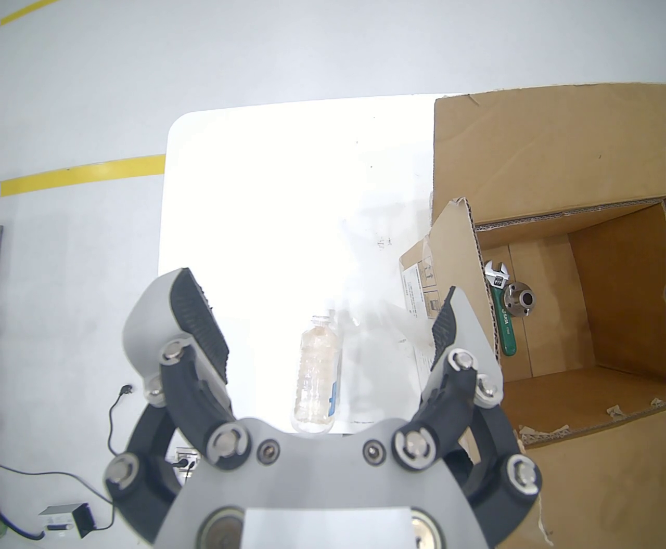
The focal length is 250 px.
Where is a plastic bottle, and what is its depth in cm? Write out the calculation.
Position in the image: (313, 416)
Edges: (299, 369), (337, 373)
Span in the image = √((337 - 299)² + (373 - 369)²) = 38 px
Real span ≈ 6.1 cm
Depth = focal length · real span / span in the image = 250 · 6.1 / 38 = 40.1 cm
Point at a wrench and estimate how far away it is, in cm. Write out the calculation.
Position in the image: (498, 279)
Edges: (496, 271), (514, 353)
Span in the image = √((514 - 496)² + (353 - 271)²) = 84 px
Real span ≈ 13.8 cm
Depth = focal length · real span / span in the image = 250 · 13.8 / 84 = 41.1 cm
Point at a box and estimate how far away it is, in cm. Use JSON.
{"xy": [560, 172], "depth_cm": 23.6}
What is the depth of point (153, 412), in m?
0.082
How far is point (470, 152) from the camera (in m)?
0.231
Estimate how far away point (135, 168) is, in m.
1.139
